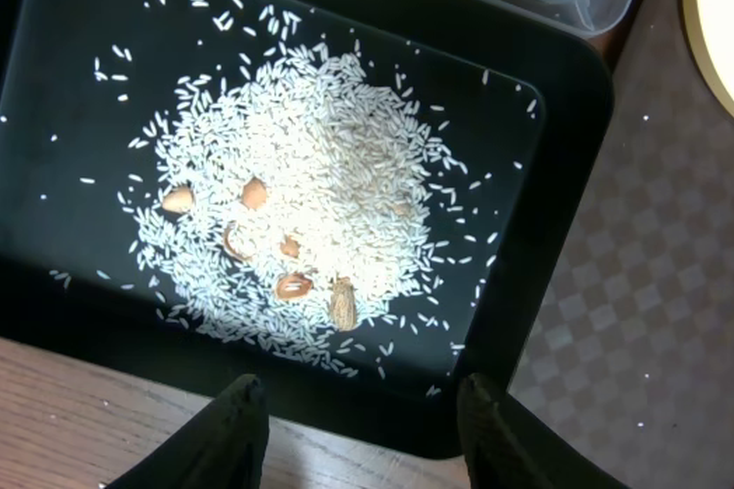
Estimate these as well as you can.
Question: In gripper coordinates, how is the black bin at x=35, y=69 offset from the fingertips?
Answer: It's 149 mm to the left, 50 mm up and 150 mm forward.

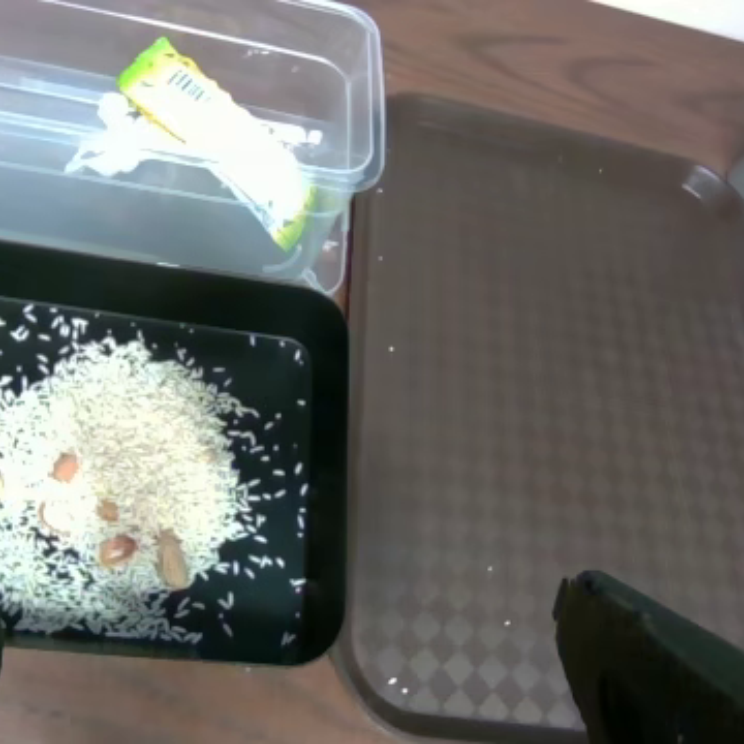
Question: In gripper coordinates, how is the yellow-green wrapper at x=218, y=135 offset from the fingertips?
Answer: It's 32 mm to the left, 25 mm up and 334 mm forward.

